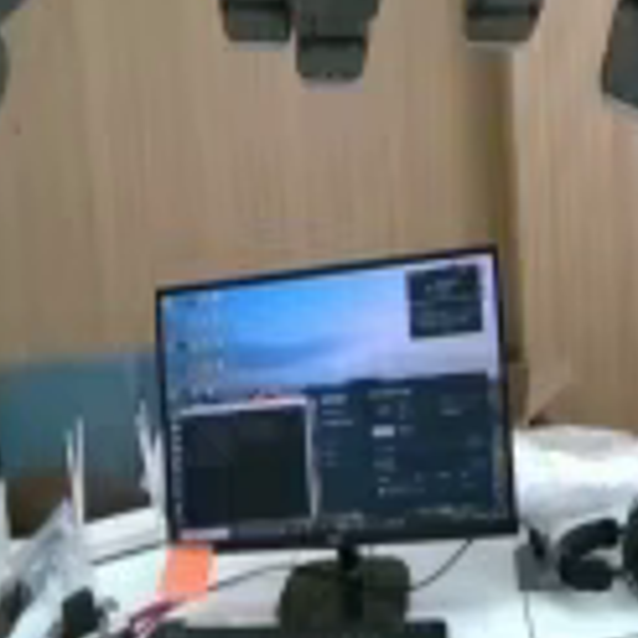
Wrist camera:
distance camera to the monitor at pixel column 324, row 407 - 1.089 meters.
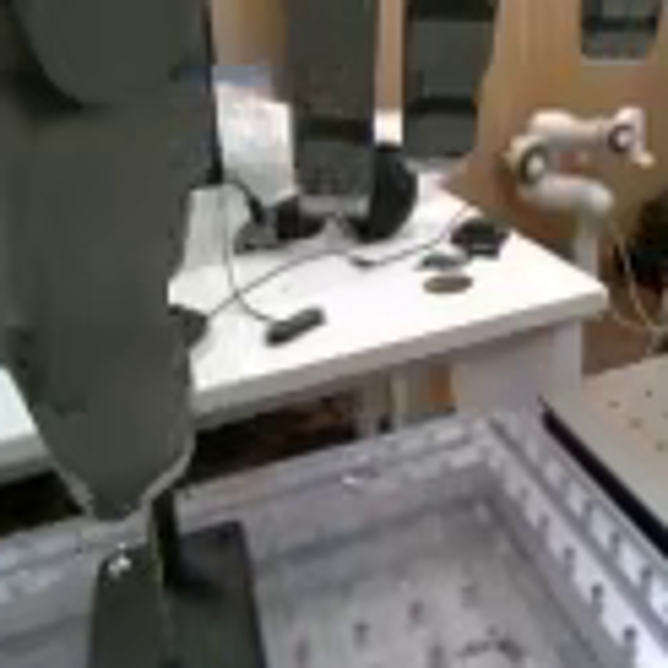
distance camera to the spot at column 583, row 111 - 2.968 meters.
